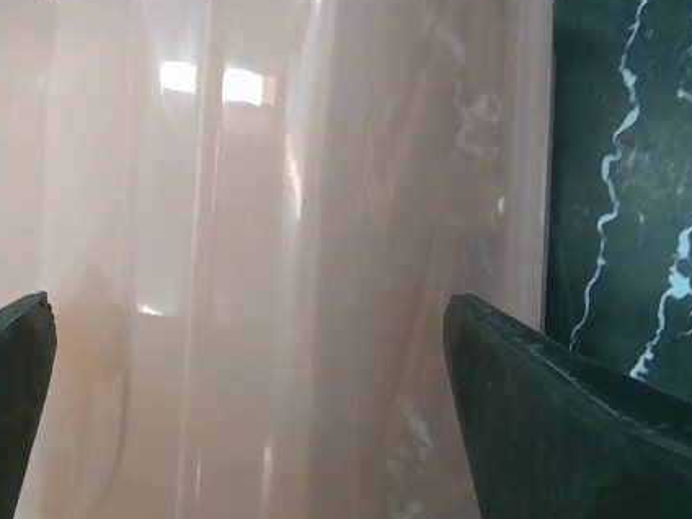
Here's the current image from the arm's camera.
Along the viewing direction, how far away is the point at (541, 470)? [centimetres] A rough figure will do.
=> Approx. 11 cm
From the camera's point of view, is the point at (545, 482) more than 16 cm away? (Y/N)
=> N
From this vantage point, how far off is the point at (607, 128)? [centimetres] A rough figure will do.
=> Approx. 30 cm
